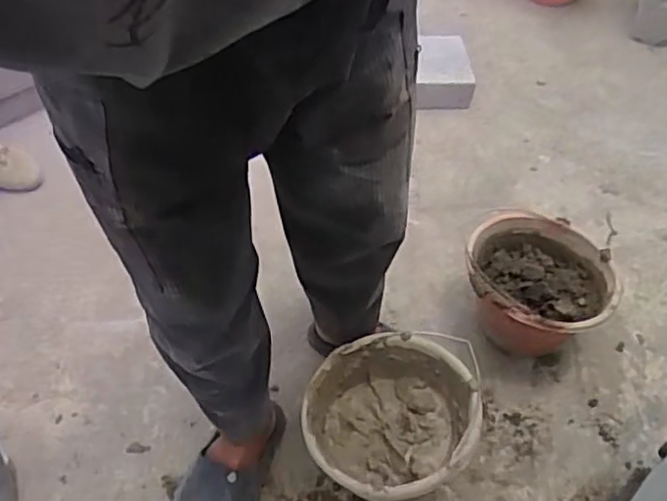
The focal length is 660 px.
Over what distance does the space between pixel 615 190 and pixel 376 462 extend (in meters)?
0.906

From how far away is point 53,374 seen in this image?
1.126 meters

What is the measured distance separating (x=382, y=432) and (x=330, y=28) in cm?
66.8

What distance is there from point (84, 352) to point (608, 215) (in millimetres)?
1114

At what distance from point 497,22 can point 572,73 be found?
293 millimetres

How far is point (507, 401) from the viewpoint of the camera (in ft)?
3.691

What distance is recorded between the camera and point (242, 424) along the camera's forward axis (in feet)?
3.025

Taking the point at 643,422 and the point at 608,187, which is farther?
the point at 608,187

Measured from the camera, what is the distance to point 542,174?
5.068 feet

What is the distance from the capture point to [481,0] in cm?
205.1

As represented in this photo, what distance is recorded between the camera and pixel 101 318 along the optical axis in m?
1.211

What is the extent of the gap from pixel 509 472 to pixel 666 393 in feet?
1.086

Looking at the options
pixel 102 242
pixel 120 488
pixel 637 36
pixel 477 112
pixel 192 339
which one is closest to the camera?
pixel 192 339

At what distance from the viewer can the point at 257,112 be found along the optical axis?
1.866 feet

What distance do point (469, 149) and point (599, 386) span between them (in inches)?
25.81

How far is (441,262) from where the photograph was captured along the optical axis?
132.8 centimetres

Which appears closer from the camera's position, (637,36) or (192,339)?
(192,339)

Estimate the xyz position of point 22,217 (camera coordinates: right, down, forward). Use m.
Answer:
(-0.615, -0.065, 1.307)

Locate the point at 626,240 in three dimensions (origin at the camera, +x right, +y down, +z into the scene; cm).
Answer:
(62.9, -2.2, 141.6)

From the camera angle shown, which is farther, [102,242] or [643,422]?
[102,242]

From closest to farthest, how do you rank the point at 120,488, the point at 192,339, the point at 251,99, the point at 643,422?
1. the point at 251,99
2. the point at 192,339
3. the point at 120,488
4. the point at 643,422

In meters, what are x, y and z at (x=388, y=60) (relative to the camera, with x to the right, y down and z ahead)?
(0.051, -0.174, 0.604)

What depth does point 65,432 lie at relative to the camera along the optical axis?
3.493 ft
